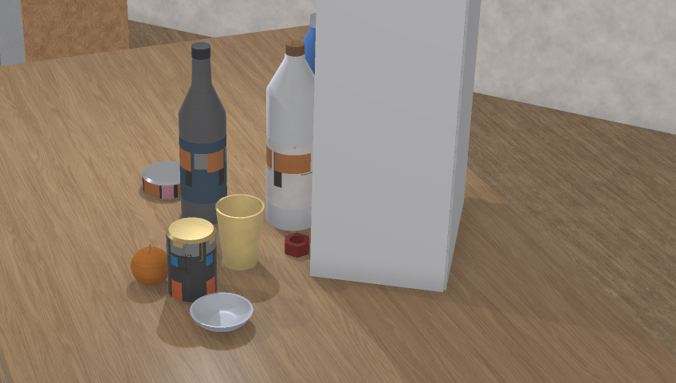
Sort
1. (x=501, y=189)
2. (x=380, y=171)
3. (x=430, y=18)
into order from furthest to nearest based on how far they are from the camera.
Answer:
(x=501, y=189) → (x=380, y=171) → (x=430, y=18)

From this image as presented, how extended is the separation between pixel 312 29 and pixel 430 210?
1.302 ft

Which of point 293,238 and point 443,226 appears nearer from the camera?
point 443,226

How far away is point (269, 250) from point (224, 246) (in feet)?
0.31

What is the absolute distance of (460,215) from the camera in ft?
7.38

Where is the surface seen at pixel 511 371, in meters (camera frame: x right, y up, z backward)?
(0.242, -0.251, -1.887)

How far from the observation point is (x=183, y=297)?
6.572 ft

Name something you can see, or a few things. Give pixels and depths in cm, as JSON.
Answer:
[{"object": "nut", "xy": [296, 245], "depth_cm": 212.9}, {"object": "can", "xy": [191, 258], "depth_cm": 197.0}]

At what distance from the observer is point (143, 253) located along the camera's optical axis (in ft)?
6.66

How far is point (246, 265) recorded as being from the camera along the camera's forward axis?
2.09 meters

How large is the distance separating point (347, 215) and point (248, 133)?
0.54m

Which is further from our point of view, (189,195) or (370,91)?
(189,195)

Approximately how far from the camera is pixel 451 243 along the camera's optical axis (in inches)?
81.78

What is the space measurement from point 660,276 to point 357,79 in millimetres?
1952

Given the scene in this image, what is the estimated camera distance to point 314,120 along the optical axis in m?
1.96

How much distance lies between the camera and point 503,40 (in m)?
4.52

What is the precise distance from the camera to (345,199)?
2.01 m

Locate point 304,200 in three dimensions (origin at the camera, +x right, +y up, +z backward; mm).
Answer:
(-55, -15, -2186)
